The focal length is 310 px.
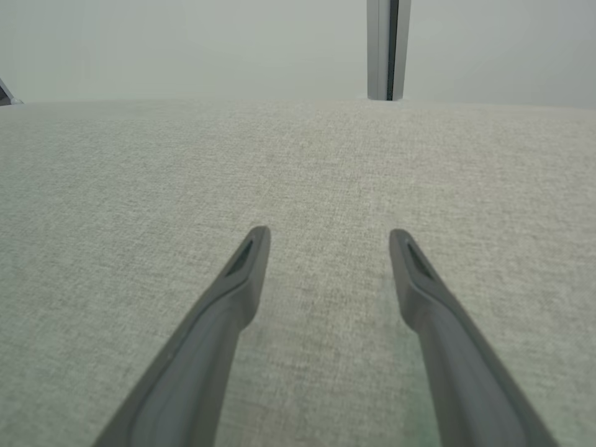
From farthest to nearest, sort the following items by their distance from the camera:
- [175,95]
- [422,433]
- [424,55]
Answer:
[175,95], [424,55], [422,433]

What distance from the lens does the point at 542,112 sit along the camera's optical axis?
217 mm

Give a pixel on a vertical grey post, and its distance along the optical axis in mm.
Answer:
[388,49], 480 mm

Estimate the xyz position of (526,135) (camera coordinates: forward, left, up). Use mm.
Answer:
(182, -152, 59)

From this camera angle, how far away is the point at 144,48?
0.629 m

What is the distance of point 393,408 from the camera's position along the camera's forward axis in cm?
8.3

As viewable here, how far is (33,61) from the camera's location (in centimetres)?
75.7

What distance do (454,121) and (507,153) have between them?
0.191 ft

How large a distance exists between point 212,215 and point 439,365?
0.126m

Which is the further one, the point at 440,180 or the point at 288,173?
the point at 288,173

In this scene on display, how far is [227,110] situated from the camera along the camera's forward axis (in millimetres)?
280

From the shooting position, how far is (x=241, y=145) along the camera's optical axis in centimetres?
21.2

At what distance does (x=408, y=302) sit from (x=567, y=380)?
56mm

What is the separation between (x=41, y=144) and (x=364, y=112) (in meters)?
0.270

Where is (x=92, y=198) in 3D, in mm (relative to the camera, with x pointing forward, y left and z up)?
(187, 119, 14)

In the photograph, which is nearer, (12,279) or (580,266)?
(580,266)

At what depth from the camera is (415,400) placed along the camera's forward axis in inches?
3.28

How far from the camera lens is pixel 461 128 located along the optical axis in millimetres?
200
